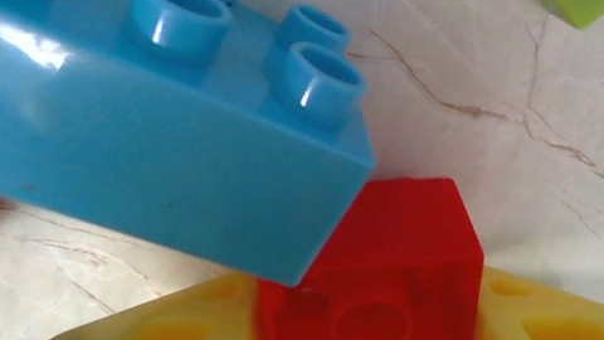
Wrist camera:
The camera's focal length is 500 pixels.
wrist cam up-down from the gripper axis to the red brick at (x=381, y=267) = 2.2 cm up.
